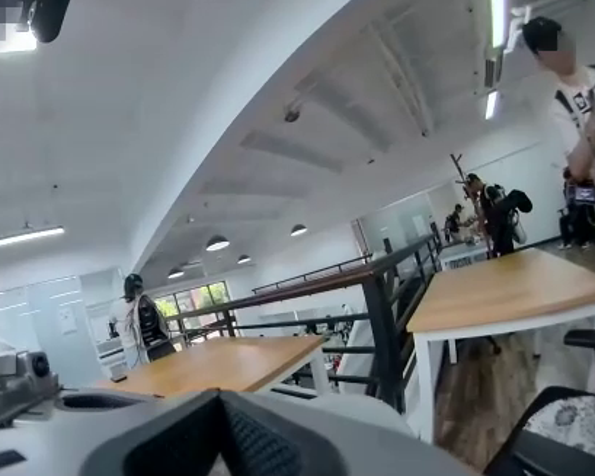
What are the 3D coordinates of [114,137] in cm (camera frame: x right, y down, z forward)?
(-239.5, -157.7, 235.1)

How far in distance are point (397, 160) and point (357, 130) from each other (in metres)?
1.77

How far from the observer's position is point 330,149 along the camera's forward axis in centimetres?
537.0

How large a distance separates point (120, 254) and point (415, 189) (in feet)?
23.72

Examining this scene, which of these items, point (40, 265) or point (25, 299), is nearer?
point (25, 299)

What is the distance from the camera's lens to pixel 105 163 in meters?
2.63

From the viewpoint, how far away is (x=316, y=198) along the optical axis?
7.25m

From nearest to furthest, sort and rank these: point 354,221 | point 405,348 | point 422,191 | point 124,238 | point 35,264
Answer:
point 405,348
point 35,264
point 124,238
point 422,191
point 354,221

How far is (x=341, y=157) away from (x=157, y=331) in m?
5.82

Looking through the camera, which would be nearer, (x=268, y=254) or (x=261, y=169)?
(x=261, y=169)

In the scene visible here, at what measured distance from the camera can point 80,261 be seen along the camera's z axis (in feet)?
9.54

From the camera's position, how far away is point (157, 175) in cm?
223.4

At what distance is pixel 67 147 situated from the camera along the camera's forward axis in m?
1.93

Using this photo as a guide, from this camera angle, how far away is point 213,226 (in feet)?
19.21

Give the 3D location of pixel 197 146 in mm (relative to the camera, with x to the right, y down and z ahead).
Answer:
(-773, -790, 1674)

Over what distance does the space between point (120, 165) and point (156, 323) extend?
2876 mm

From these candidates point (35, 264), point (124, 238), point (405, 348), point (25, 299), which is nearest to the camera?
point (405, 348)

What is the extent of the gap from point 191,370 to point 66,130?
3246 mm

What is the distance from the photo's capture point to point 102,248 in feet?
11.05

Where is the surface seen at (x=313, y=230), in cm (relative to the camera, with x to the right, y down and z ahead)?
(52.3, -24.1, 744.4)

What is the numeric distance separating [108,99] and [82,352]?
4.13m

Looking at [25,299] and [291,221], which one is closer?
[25,299]

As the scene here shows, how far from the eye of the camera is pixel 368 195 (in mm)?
6557
